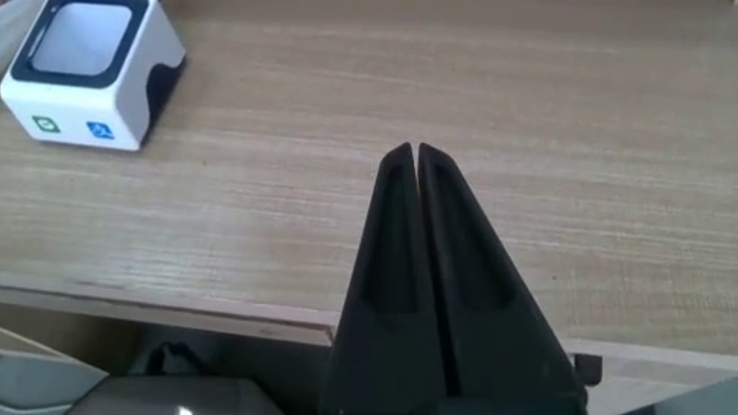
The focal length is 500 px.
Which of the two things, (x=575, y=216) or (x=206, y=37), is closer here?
(x=575, y=216)

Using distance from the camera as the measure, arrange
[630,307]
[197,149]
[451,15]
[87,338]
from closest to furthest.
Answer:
1. [630,307]
2. [197,149]
3. [451,15]
4. [87,338]

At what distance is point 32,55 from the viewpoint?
0.371m

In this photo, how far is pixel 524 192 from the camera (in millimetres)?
378

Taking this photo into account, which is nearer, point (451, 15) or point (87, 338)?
point (451, 15)

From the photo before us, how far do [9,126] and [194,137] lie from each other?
0.163m

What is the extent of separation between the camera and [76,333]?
88.3 centimetres

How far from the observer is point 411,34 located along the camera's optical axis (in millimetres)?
471

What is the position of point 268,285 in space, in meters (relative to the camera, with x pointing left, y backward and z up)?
(0.069, -0.343, -0.053)

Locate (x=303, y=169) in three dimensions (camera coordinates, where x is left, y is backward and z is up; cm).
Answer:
(5.2, -39.1, 3.0)

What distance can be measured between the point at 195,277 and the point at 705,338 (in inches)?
13.38

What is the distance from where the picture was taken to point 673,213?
14.44 inches

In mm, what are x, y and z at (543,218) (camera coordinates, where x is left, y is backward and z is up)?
(-129, -367, -8)

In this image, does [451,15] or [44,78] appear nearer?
[44,78]

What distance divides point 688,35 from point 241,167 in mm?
435

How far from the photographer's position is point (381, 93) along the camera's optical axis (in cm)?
43.1

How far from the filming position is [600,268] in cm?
34.6

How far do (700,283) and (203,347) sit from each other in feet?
3.003

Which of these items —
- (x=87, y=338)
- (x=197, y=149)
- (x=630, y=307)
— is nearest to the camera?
(x=630, y=307)

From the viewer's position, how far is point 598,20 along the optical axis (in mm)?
480

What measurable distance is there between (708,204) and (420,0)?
319mm

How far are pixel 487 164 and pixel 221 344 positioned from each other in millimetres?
816

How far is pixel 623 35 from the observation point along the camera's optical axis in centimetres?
46.8
